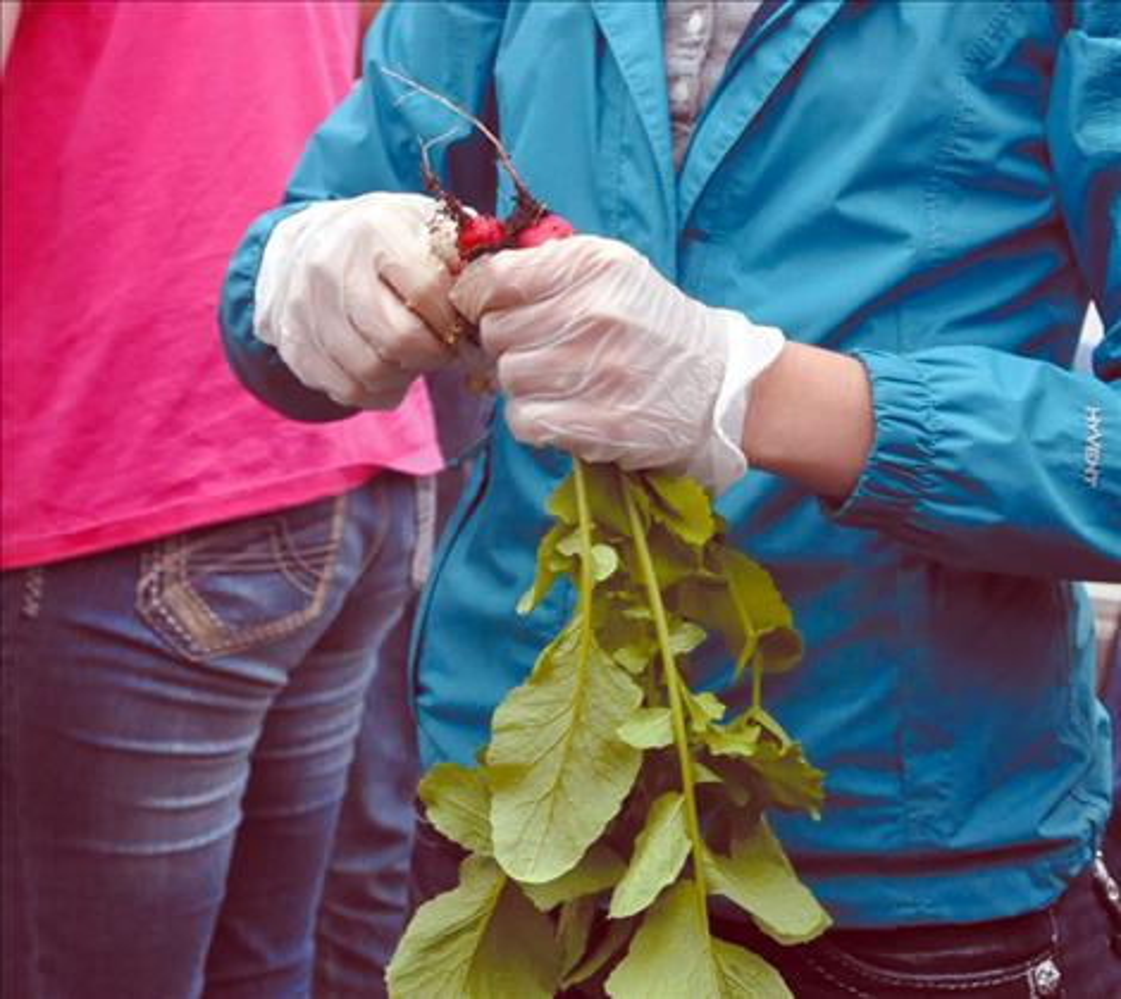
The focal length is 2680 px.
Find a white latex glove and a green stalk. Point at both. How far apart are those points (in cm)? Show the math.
White latex glove: pixel (616, 358), depth: about 108.1 cm
Green stalk: pixel (673, 697), depth: about 105.1 cm
Gap in the image plane: about 13.6 cm
Depth gap = 108.1 - 105.1 = 3.0 cm
Distance = sqrt(gap in the image plane^2 + depth gap^2) = sqrt(13.6^2 + 3.0^2) = 13.9 cm
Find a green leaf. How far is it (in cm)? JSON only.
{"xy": [559, 759], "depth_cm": 104.5}
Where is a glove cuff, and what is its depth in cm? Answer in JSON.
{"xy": [735, 399], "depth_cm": 107.9}
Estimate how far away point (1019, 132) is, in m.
1.109
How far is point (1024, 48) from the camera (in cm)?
110.5
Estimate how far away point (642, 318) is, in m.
1.073
